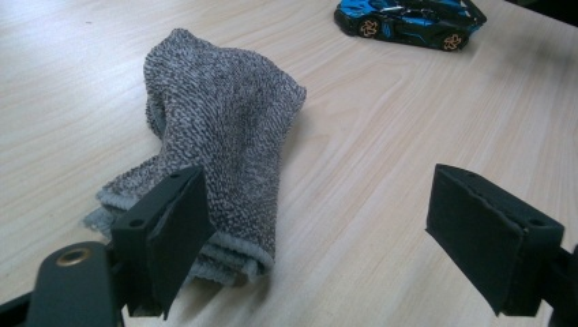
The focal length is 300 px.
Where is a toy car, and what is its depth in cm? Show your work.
Pixel: (409, 19)
Edges: (338, 25), (481, 25)
Apparent size = 481 − 338 = 143 px
Physical size ≈ 14.5 cm
Depth = focal length × physical size / apparent size = 300 × 14.5 / 143 = 30.4 cm
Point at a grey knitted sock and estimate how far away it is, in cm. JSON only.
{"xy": [221, 136], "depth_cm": 13.2}
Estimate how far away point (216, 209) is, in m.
0.113
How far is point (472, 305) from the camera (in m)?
0.153
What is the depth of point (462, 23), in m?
0.300
